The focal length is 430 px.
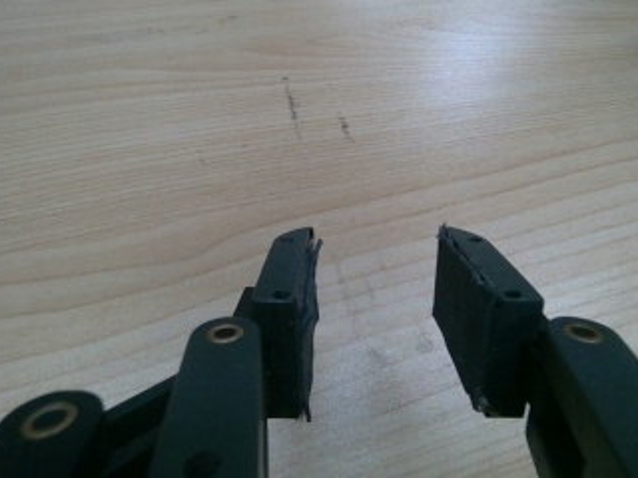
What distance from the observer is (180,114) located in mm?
196

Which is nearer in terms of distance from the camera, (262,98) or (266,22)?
(262,98)

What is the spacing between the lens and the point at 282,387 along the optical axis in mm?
79

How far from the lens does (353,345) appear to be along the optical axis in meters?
0.143

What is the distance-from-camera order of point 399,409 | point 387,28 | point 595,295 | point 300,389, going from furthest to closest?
point 387,28, point 595,295, point 399,409, point 300,389

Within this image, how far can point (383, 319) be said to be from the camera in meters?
0.148

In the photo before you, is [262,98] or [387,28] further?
[387,28]

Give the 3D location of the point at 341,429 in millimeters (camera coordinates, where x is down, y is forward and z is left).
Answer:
(57, 130, -7)

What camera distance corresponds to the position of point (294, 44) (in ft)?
0.730

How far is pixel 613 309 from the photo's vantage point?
0.150 m

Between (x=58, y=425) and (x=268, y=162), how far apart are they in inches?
5.48

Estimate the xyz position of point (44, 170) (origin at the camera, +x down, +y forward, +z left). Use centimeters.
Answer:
(-2.8, 17.9, 11.2)

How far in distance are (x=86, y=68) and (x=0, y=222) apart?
0.290 ft

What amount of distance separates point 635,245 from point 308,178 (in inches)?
5.17

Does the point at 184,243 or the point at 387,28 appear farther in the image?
the point at 387,28

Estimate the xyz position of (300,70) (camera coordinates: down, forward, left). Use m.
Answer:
(-0.083, 0.213, 0.009)

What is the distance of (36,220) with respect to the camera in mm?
167

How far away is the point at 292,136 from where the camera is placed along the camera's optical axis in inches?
7.50

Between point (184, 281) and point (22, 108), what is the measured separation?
120 millimetres

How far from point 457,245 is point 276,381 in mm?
46

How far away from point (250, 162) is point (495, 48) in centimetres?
14.6

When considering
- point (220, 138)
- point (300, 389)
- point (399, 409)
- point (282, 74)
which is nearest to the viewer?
point (300, 389)

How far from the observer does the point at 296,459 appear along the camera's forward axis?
12.6 cm
